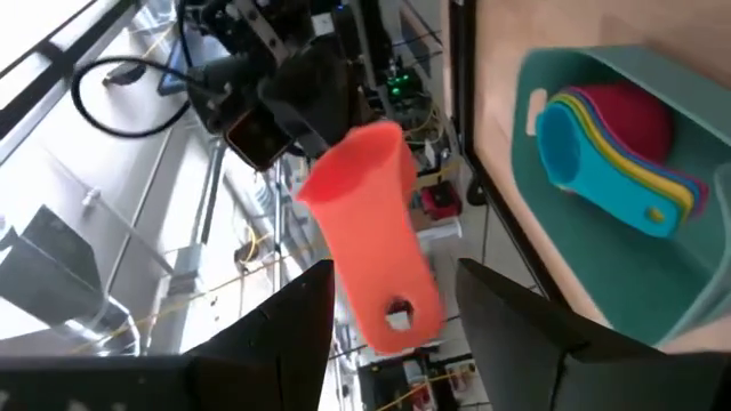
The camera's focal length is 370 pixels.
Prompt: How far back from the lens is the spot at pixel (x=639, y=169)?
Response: approx. 0.23 metres

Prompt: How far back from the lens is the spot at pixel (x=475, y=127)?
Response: approx. 0.69 metres

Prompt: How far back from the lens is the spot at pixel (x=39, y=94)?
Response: approx. 1.52 metres

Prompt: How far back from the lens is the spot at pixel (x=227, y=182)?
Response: approx. 4.62 metres

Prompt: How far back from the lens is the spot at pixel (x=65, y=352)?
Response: approx. 2.09 metres

